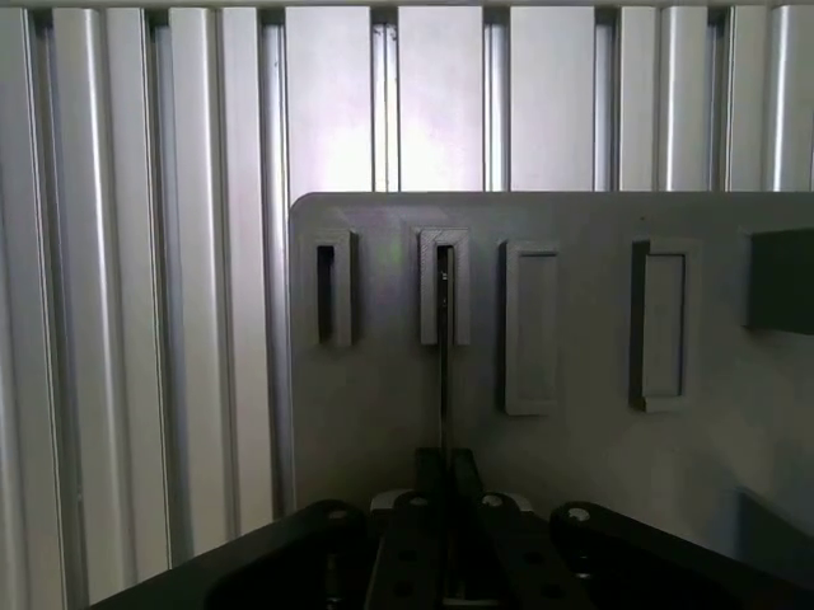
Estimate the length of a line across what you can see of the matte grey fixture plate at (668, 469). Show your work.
Real span ≈ 11.2 cm
Edges: (548, 193), (548, 508)
Span in the image = 508 − 193 = 315 px
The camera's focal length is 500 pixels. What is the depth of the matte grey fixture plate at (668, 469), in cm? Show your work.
Distance from the camera = focal length × real span / span in the image = 500 × 11.2 / 315 = 17.8 cm
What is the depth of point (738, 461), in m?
0.179
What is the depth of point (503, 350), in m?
0.174
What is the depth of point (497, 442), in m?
0.177
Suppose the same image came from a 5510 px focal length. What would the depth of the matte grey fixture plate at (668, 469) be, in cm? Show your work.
Distance from the camera = focal length × real span / span in the image = 5510 × 11.2 / 315 = 195.9 cm
